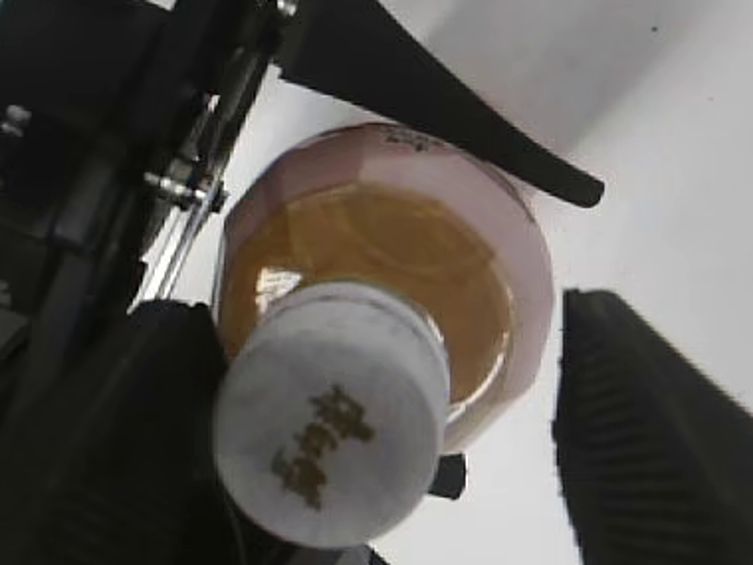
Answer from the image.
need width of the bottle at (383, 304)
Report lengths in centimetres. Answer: I'd say 5.8 centimetres.
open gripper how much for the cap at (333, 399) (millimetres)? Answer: Best guess: 28 millimetres.
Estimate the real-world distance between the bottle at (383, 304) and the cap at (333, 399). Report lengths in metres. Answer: Straight line: 0.017 metres.
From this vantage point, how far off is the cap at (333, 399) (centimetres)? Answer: About 12.1 centimetres.
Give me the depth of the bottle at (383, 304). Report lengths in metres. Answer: Estimated at 0.133 metres.
